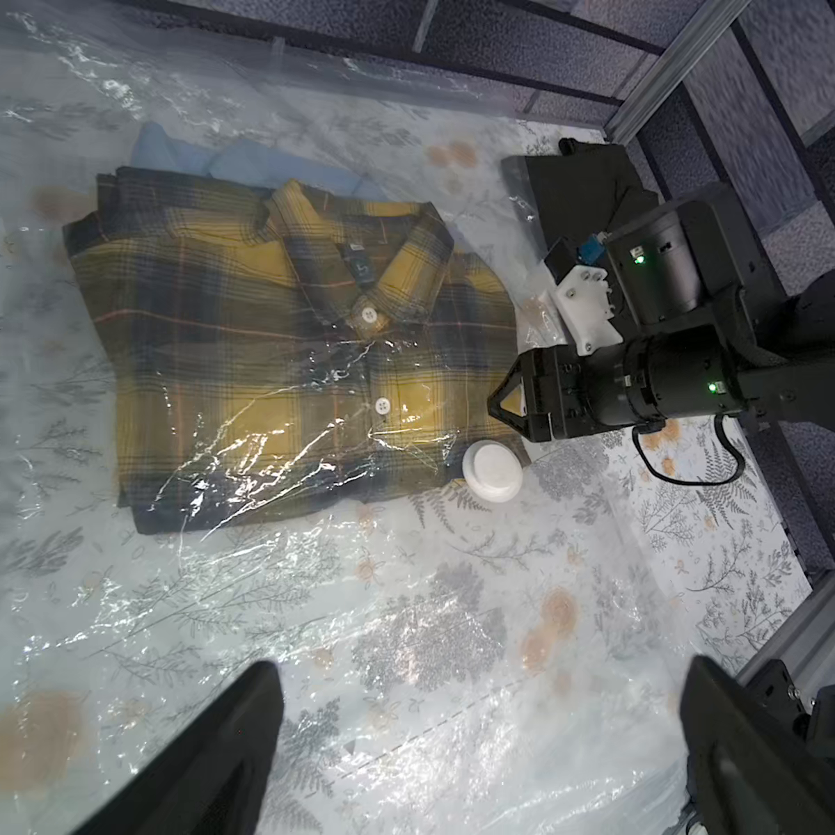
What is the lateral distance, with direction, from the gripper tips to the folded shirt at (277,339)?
left by 13.9 cm
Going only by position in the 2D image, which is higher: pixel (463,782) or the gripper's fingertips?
the gripper's fingertips
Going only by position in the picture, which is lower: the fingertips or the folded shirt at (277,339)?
the fingertips
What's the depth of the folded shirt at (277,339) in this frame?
33.4 cm
